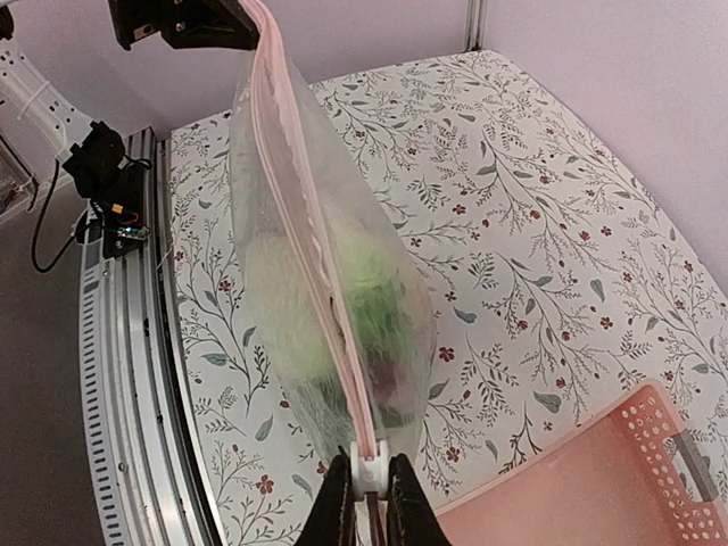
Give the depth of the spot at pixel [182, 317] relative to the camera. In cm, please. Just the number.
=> 43.2
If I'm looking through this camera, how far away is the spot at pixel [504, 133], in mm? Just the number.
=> 573
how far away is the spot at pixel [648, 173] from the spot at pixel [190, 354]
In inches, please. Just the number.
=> 27.8
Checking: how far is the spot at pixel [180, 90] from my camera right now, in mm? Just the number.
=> 632
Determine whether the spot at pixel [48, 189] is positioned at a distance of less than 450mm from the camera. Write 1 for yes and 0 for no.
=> 0
